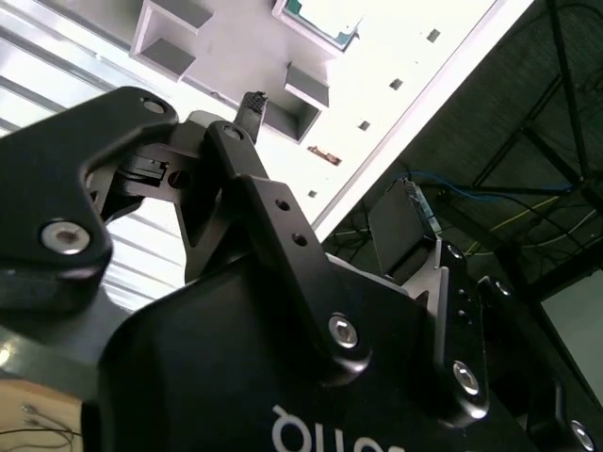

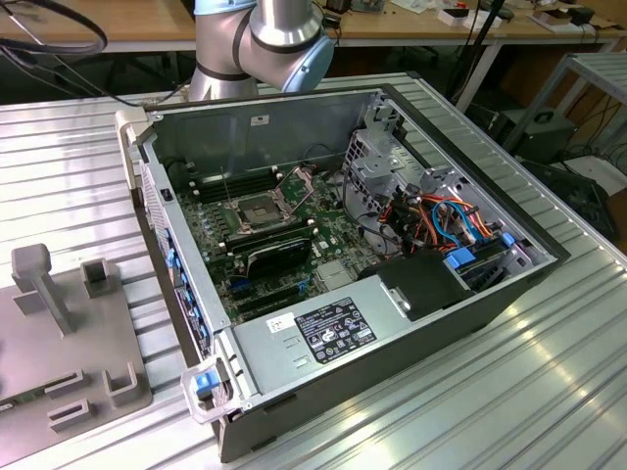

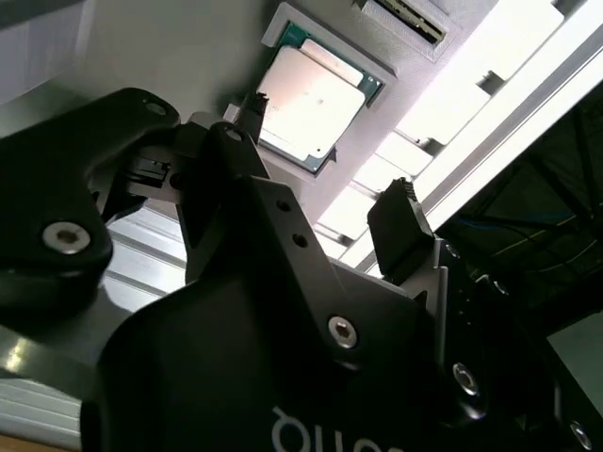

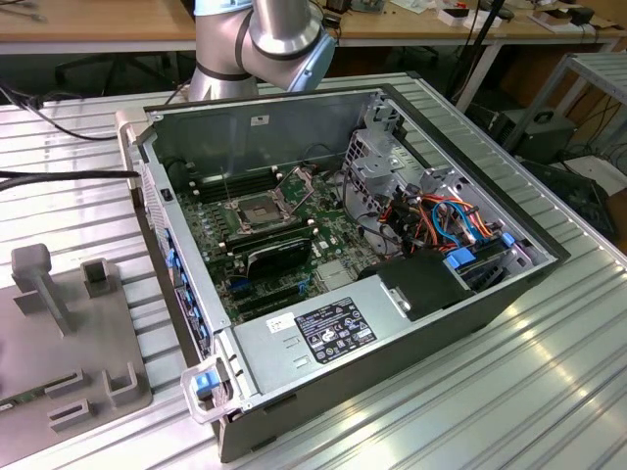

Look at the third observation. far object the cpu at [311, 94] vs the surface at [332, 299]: The cpu at [311, 94]
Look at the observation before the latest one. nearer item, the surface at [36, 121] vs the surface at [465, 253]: The surface at [36, 121]
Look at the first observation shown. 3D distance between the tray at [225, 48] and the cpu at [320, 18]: 7.1 centimeters
